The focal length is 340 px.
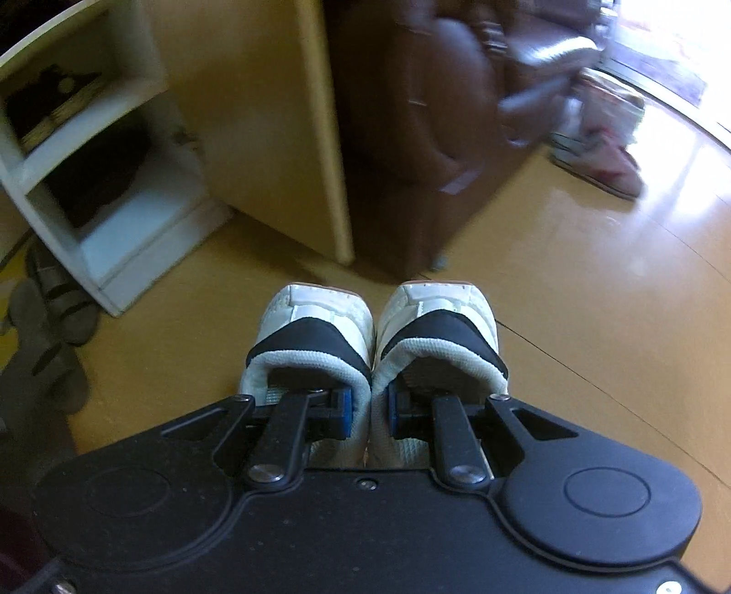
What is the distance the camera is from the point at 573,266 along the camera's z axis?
494 mm

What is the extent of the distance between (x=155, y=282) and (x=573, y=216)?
0.80 meters

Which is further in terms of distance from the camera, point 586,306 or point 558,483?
point 586,306

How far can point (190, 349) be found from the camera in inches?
17.59

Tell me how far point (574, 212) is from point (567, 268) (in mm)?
170

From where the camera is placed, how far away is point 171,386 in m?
0.41

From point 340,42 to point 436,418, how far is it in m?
0.29

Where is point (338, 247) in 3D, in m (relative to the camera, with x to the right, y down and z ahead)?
(-0.031, -0.072, 0.421)

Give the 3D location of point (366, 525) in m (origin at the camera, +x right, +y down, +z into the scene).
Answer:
(0.000, 0.035, 0.046)

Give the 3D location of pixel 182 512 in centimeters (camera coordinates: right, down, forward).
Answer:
(-3.0, 3.4, 4.2)

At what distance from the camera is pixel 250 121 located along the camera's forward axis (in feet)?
1.07

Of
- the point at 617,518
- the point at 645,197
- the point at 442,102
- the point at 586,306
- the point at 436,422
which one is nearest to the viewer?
the point at 617,518

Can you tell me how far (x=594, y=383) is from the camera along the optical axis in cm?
38.1

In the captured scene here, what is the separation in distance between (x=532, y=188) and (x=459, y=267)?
28.9 centimetres

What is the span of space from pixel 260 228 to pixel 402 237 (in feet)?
0.91

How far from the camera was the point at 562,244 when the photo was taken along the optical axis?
0.52 metres

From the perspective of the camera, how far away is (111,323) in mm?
477

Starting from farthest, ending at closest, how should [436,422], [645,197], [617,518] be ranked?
[645,197] > [436,422] > [617,518]

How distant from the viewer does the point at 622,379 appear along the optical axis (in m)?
0.38

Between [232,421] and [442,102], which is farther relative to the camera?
[442,102]

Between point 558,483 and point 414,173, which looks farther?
point 414,173

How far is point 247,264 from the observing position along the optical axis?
20.81 inches

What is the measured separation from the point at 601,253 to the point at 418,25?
1.683 feet
